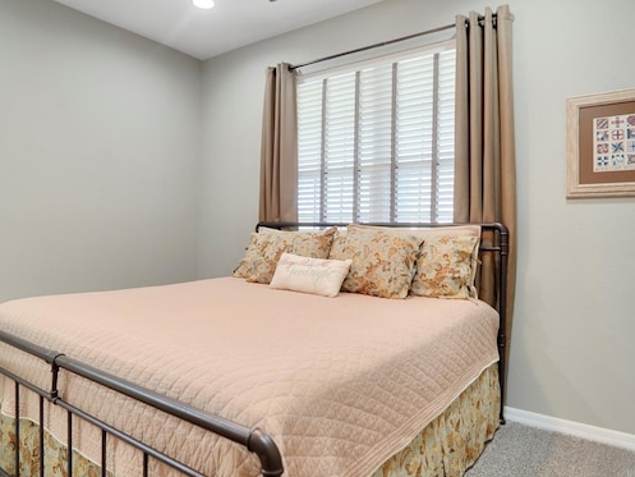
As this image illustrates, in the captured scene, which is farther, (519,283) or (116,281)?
(116,281)

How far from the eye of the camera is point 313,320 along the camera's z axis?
66.3 inches

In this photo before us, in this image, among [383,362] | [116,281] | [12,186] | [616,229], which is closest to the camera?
[383,362]

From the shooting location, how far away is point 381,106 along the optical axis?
9.83ft

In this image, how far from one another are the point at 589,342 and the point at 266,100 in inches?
109

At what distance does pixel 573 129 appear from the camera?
2.30m

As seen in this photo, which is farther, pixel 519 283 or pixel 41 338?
pixel 519 283

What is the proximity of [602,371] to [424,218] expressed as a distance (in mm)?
1274

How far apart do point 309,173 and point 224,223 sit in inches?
40.0

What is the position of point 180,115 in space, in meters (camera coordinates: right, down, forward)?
(-1.28, -1.15, 3.91)

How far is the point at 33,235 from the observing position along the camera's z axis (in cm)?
292

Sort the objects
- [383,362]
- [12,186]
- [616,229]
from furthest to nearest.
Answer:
[12,186] → [616,229] → [383,362]

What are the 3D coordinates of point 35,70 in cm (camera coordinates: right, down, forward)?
(-199, -118, 290)

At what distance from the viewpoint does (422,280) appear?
2.30 m

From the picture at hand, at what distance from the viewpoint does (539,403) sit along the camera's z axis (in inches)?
96.2

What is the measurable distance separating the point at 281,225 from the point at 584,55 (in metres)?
2.19

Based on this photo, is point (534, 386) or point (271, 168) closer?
point (534, 386)

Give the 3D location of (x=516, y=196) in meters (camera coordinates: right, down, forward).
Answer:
(1.16, -0.25, 2.47)

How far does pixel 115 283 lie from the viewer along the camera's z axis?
3423 millimetres

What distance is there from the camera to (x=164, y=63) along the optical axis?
374cm

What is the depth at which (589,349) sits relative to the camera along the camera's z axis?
90.6 inches

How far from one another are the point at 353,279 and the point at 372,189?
922mm

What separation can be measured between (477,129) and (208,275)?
266cm
